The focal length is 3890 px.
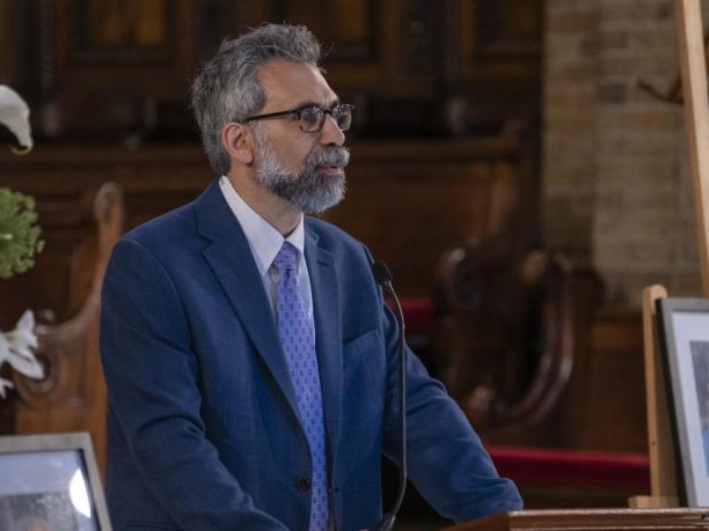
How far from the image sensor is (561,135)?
17774 mm

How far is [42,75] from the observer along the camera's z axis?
18.9 meters

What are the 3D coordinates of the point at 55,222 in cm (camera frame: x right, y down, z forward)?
(-93, -13, 1200)

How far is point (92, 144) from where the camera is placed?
18.4m

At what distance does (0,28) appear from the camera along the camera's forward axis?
749 inches

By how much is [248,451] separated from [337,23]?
40.6ft

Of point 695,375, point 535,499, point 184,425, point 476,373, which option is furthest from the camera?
point 476,373

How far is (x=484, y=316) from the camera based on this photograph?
15443mm

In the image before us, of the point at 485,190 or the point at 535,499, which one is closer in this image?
the point at 535,499

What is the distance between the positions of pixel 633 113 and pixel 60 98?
11.9 feet

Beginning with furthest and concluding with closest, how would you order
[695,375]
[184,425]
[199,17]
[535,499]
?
[199,17] → [535,499] → [695,375] → [184,425]

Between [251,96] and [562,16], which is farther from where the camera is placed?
[562,16]

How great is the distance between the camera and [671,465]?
7826 mm

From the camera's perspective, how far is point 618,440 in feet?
49.0

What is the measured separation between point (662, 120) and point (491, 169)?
143 cm

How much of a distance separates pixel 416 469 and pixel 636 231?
9519 mm

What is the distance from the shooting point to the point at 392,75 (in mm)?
18408

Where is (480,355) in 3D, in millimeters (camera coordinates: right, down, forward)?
(502, 361, 15528)

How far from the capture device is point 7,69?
18924 mm

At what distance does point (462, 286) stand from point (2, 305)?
3.46m

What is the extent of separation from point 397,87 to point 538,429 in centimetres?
398

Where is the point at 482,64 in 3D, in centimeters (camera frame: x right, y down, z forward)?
(60, -95, 1832)

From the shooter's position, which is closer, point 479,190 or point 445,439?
point 445,439
